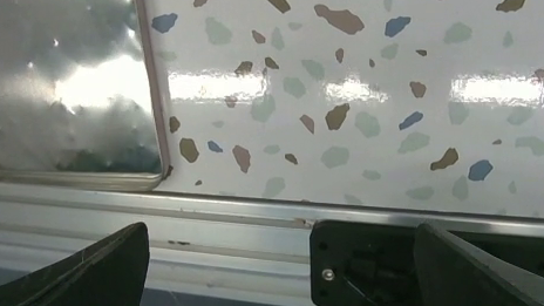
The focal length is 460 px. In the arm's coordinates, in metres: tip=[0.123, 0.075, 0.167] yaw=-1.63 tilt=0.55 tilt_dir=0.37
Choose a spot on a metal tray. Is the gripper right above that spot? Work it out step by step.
Metal tray: pixel (29, 11)
Spot straight below the gripper: (346, 114)
Gap right in the picture ≈ -0.225 m
Gap up in the picture ≈ 0.062 m
Picture right, in the arm's axes = (cos(yaw), sin(yaw)) = (cos(-1.63), sin(-1.63)) = (-0.059, -0.998)
Picture up, in the arm's axes = (-sin(yaw), cos(yaw)) = (0.998, -0.059)
Move = gap right × picture right + gap up × picture up = -0.225 × (-0.059, -0.998) + 0.062 × (0.998, -0.059) = (0.075, 0.221) m
Goal = tip + move = (0.123, 0.075) + (0.075, 0.221) = (0.198, 0.296) m
Distance to move = √(0.075² + 0.221²) = 0.233 m
Lined up (within 0.02 m)? 0.233 ≥ 0.02, so no
